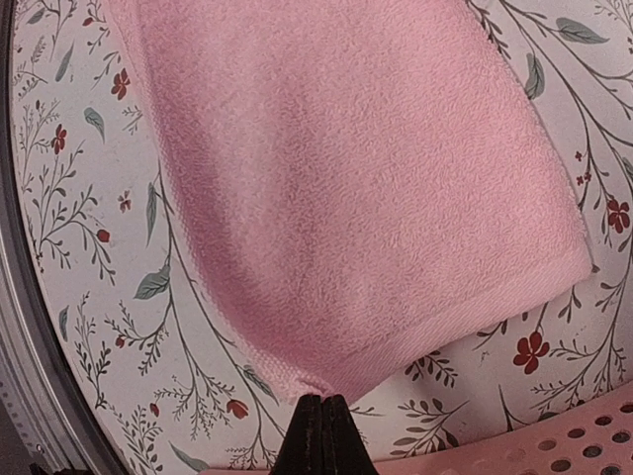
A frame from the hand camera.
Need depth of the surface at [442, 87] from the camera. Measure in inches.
Depth: 4.8 in.
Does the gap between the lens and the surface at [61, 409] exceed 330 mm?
nope
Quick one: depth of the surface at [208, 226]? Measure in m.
It's 0.141 m away.
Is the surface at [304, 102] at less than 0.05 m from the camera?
nope
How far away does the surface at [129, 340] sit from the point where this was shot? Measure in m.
It's roughly 0.162 m from the lens.
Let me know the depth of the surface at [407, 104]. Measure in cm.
Roughly 12.4 cm from the viewpoint.
